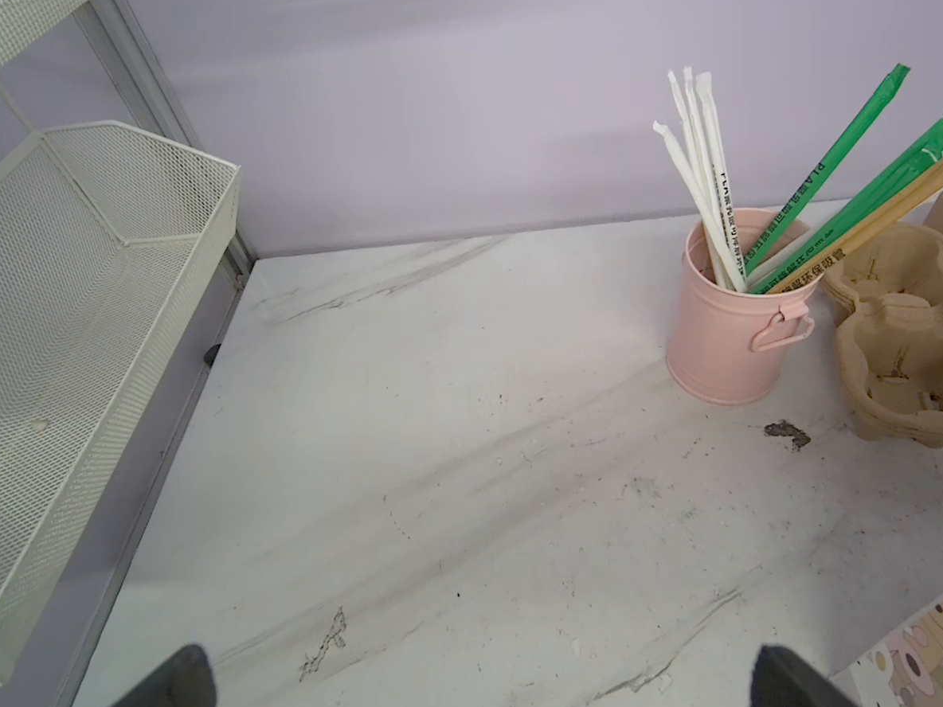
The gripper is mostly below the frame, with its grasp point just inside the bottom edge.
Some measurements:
The gripper tips — how far from the pink mug? 35.5 cm
